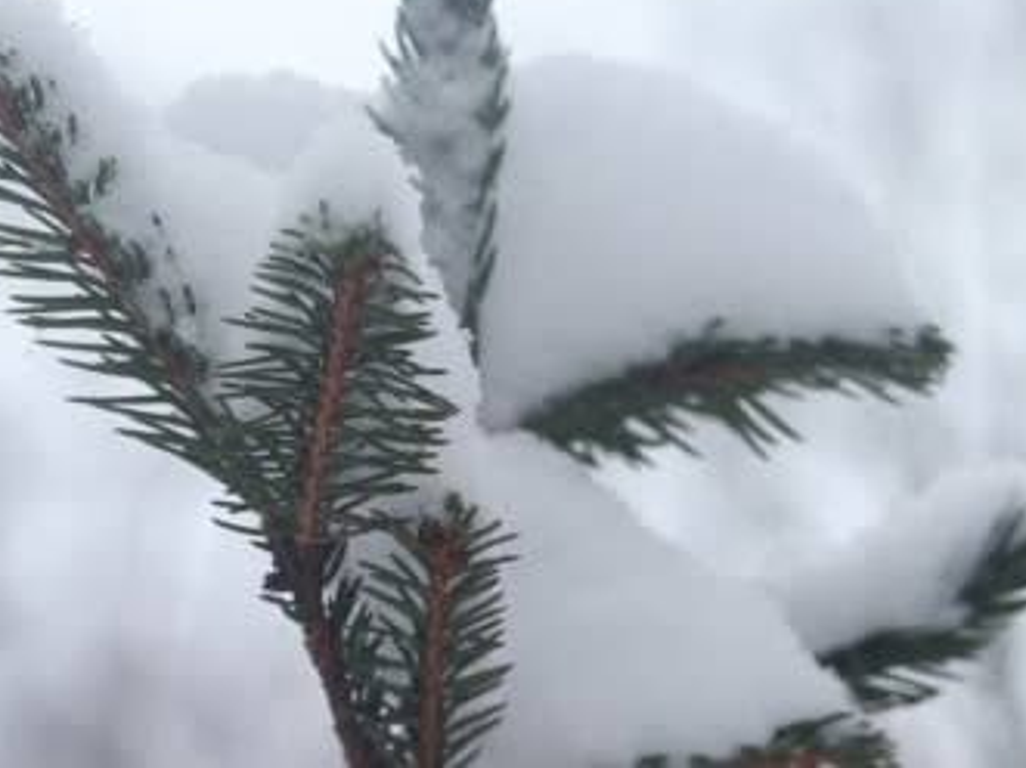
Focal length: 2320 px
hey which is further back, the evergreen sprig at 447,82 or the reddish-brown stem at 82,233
evergreen sprig
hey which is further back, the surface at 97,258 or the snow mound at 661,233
snow mound at 661,233
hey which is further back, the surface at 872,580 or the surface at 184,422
surface at 872,580
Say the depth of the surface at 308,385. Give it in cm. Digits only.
31
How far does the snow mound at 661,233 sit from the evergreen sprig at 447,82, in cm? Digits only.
4
